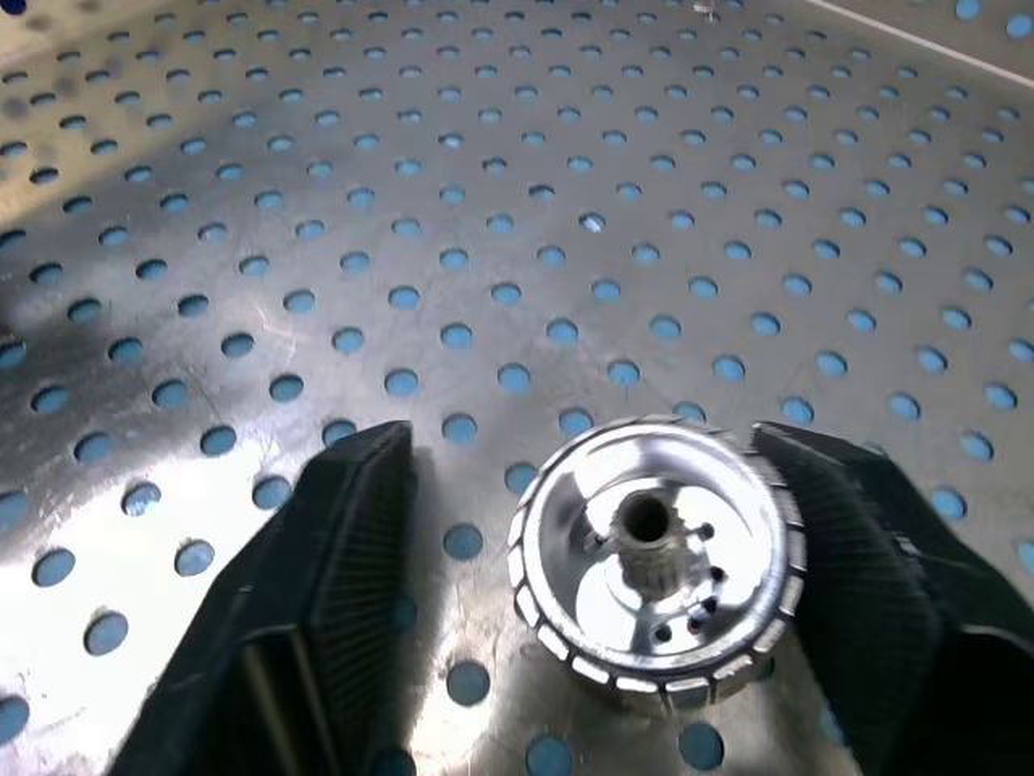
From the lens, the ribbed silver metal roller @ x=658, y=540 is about 8 centimeters away.
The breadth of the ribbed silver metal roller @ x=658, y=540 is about 4 centimeters.
